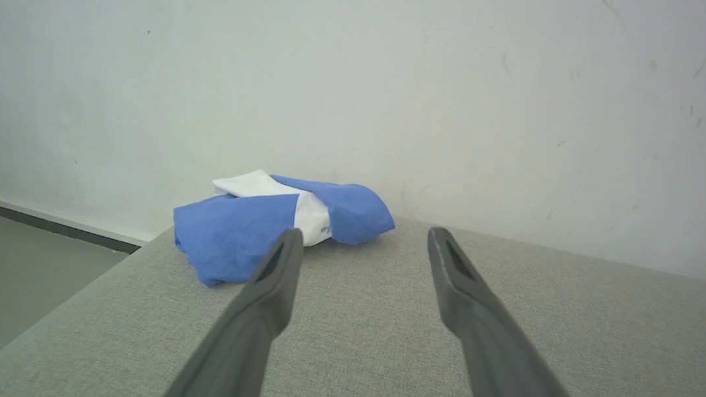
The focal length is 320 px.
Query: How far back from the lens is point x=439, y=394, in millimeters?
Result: 229
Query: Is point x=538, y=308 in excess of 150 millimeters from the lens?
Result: Yes
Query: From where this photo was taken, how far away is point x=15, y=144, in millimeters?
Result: 907
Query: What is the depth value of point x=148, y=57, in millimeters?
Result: 647
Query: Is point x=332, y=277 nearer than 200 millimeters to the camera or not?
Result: No
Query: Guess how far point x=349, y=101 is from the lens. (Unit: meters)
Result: 0.567
